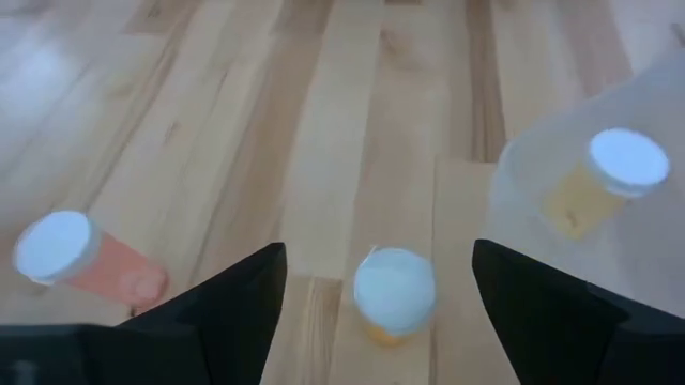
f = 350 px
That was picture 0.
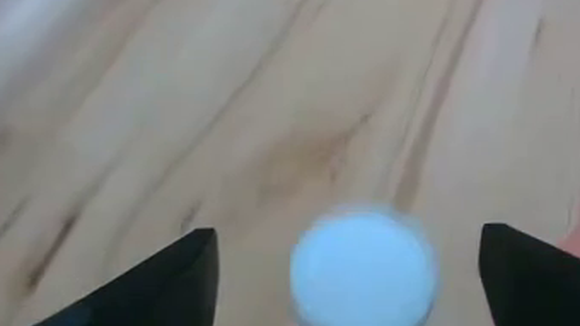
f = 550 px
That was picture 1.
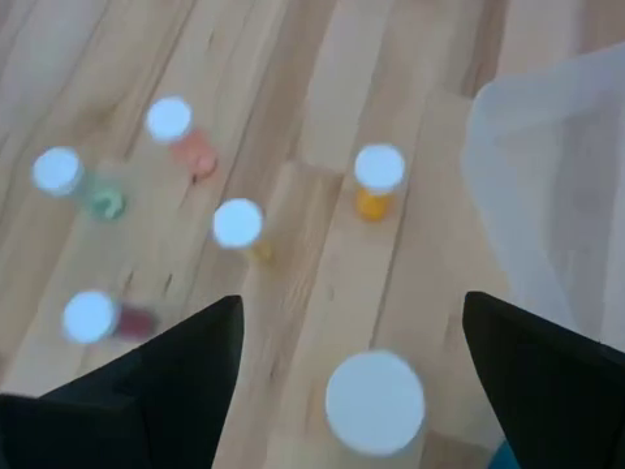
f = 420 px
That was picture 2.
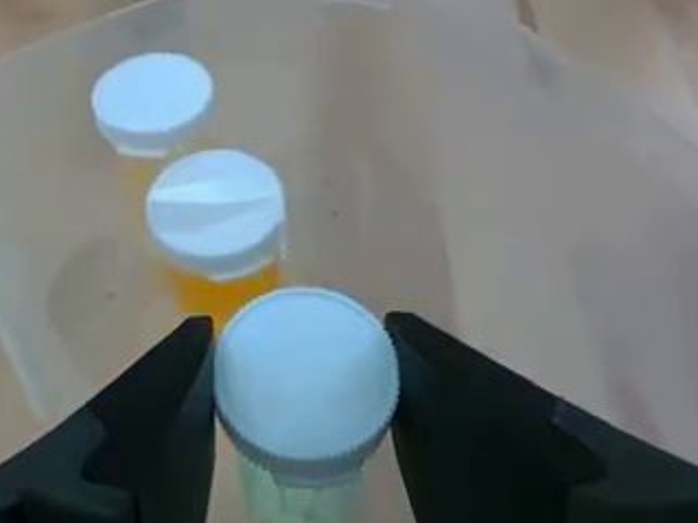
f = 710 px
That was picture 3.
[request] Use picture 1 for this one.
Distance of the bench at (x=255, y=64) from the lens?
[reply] About 22.0 cm
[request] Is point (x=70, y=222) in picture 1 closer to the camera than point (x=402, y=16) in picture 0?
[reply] Yes
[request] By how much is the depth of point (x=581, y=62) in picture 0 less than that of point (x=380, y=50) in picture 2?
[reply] 7.8 cm
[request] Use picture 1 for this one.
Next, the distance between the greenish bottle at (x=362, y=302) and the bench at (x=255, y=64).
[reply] About 14.3 cm
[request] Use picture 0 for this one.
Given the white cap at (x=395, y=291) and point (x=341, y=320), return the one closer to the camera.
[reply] The white cap at (x=395, y=291)
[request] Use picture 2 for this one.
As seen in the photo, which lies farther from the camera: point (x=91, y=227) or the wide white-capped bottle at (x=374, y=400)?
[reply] Point (x=91, y=227)
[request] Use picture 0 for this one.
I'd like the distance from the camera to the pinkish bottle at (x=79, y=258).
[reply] About 12.3 cm
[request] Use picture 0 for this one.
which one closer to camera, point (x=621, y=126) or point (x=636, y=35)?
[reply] Point (x=621, y=126)
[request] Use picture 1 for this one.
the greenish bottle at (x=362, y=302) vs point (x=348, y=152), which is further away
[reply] Point (x=348, y=152)
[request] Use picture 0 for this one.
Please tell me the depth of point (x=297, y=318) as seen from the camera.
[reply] About 16.6 cm
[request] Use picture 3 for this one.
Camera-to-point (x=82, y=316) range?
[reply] About 18.5 cm
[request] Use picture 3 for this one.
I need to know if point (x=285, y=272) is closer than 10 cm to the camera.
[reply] No
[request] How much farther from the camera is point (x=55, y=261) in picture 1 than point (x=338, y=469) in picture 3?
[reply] 8.2 cm
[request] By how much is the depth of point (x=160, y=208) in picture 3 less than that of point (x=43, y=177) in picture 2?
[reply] 11.1 cm
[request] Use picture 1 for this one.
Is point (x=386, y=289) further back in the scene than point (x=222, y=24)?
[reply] No
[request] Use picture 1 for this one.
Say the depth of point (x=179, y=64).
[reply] About 22.3 cm
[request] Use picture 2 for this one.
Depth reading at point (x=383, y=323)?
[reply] About 26.5 cm
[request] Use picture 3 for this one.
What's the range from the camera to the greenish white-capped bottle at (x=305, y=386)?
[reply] About 9.5 cm
